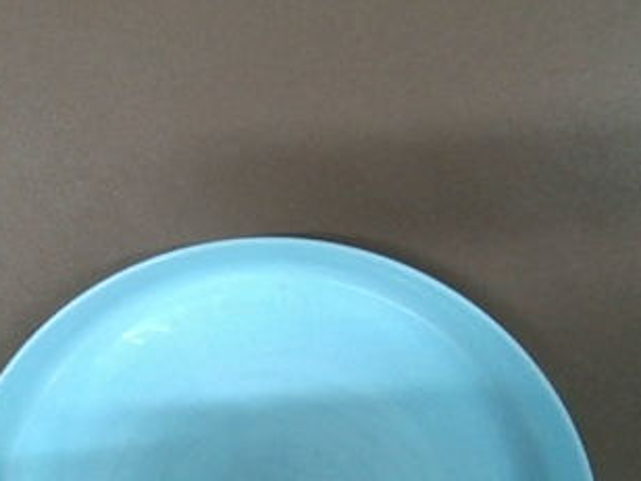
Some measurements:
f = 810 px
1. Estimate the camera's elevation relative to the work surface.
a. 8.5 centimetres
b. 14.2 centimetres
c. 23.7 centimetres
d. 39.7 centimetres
c
